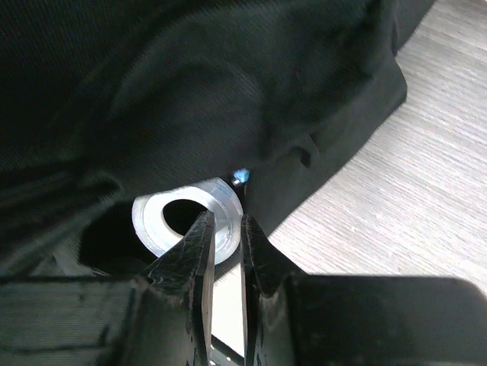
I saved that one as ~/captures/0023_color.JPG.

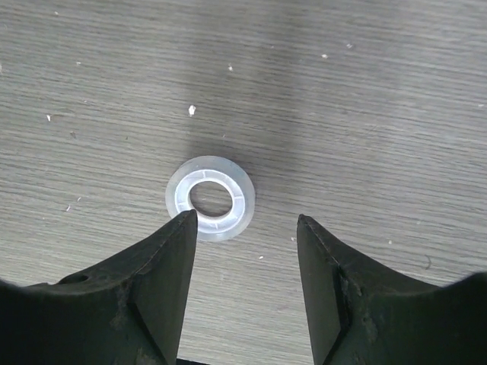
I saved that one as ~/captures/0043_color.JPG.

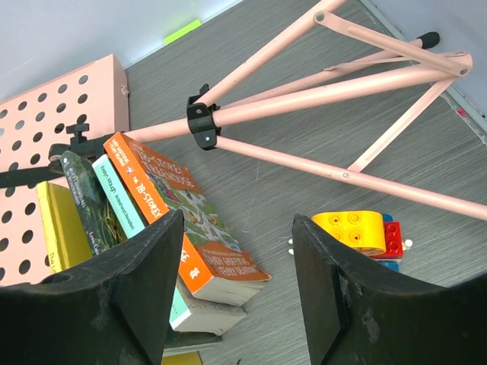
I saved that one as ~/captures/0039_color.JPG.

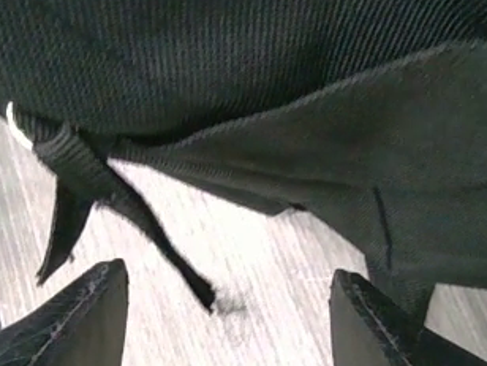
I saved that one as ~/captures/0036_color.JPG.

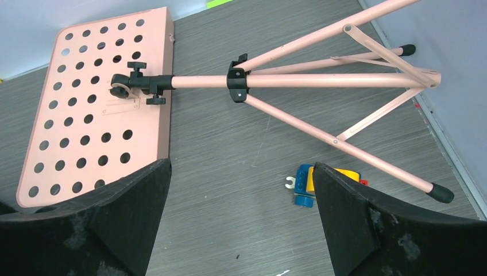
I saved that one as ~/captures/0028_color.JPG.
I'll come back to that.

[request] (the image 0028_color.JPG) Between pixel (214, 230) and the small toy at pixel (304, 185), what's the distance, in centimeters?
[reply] Close to 16.5 cm.
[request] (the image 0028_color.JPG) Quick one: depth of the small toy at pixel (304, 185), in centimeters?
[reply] Roughly 34.4 cm from the viewpoint.
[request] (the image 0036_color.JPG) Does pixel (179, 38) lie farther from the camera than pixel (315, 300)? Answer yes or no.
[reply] No
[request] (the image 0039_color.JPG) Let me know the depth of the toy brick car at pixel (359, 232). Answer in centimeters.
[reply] About 27.8 cm from the camera.
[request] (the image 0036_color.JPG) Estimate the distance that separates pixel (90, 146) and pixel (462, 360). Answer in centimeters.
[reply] About 7.2 cm, straight-line.
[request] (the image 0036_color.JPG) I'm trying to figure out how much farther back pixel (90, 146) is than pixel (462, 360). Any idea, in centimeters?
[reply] Close to 3.0 cm.
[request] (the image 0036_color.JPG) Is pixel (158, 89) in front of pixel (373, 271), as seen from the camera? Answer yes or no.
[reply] Yes
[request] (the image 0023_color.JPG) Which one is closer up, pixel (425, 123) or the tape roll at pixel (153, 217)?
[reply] The tape roll at pixel (153, 217) sits closer.
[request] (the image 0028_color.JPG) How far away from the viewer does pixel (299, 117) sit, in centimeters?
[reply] It's about 43.4 cm away.
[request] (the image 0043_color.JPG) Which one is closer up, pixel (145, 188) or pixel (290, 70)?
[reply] It looks like pixel (290, 70) is nearer.
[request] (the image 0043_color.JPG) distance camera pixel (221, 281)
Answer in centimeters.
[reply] Around 21.6 cm.
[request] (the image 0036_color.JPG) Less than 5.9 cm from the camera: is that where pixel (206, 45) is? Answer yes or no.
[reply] No
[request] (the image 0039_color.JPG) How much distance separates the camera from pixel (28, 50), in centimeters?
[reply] 54.0 cm.
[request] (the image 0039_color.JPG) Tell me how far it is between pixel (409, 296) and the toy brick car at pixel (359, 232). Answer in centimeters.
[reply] My estimate is 24.4 cm.
